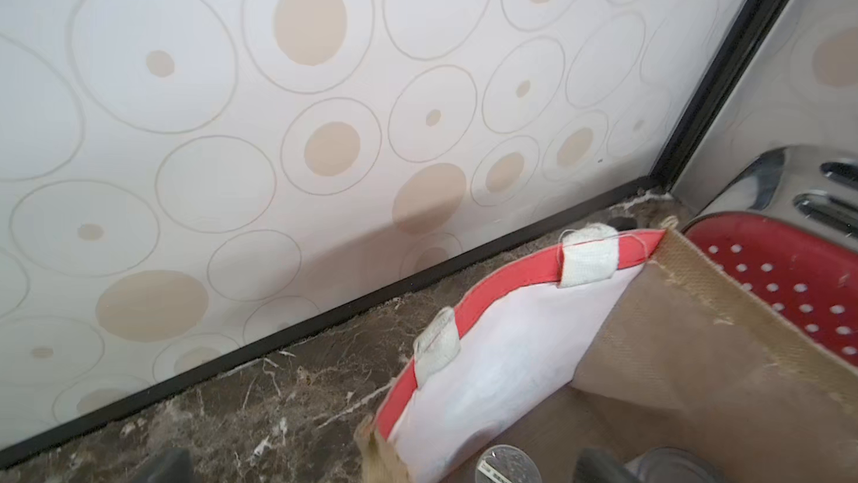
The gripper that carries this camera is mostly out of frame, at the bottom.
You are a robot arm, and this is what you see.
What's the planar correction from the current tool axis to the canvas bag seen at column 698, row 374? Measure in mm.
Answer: 233 millimeters right, 122 millimeters down.
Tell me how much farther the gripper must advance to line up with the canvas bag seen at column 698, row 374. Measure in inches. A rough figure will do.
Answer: Around 6 inches.
